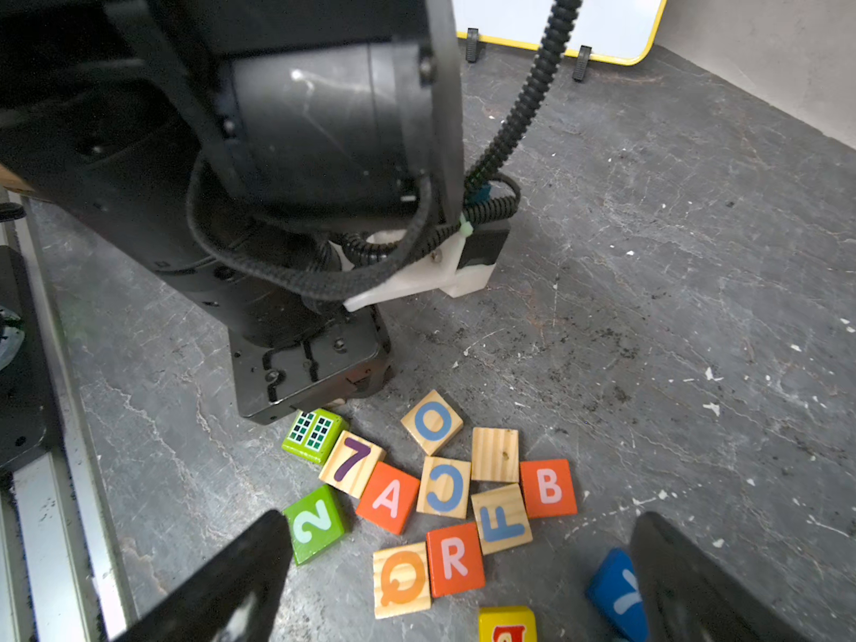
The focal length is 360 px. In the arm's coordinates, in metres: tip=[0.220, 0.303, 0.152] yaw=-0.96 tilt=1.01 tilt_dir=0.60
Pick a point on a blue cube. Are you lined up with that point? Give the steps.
Blue cube: at (611, 591)
Where the gripper would land if lowered vertically: (464, 542)
Error right in the picture ≈ 0.079 m
Error up in the picture ≈ -0.021 m
Picture right, in the arm's axes = (cos(yaw), sin(yaw)) = (cos(-0.96), sin(-0.96)) = (0.574, -0.819)
Picture up, in the arm's axes = (-sin(yaw), cos(yaw)) = (0.819, 0.574)
Move = error right × picture right + error up × picture up = 0.079 × (0.574, -0.819) + (-0.021) × (0.819, 0.574) = (0.028, -0.077) m
New position = tip + move = (0.220, 0.303) + (0.028, -0.077) = (0.248, 0.226) m
Distance to move = √(0.028² + (-0.077)²) = 0.082 m
Lined up (within 0.02 m)? 0.082 ≥ 0.02, so no
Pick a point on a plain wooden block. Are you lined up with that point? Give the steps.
Plain wooden block: at (494, 444)
Where the gripper would land if lowered vertically: (464, 542)
Error right in the picture ≈ 0.018 m
Error up in the picture ≈ 0.051 m
Picture right, in the arm's axes = (cos(yaw), sin(yaw)) = (cos(-0.96), sin(-0.96)) = (0.574, -0.819)
Picture up, in the arm's axes = (-sin(yaw), cos(yaw)) = (0.819, 0.574)
Move = error right × picture right + error up × picture up = 0.018 × (0.574, -0.819) + 0.051 × (0.819, 0.574) = (0.052, 0.015) m
New position = tip + move = (0.220, 0.303) + (0.052, 0.015) = (0.272, 0.318) m
Distance to move = √(0.052² + 0.015²) = 0.054 m
Lined up (within 0.02 m)? 0.054 ≥ 0.02, so no
